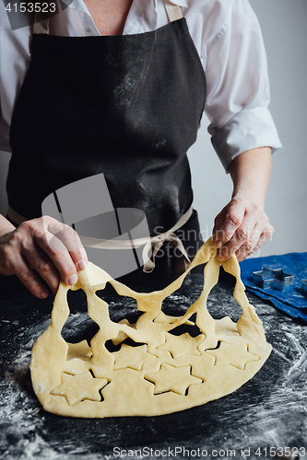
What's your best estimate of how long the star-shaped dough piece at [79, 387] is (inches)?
3
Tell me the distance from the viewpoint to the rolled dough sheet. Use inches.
31
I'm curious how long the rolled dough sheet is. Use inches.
13
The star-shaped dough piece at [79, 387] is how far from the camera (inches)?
28
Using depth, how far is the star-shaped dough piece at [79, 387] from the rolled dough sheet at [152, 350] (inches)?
5
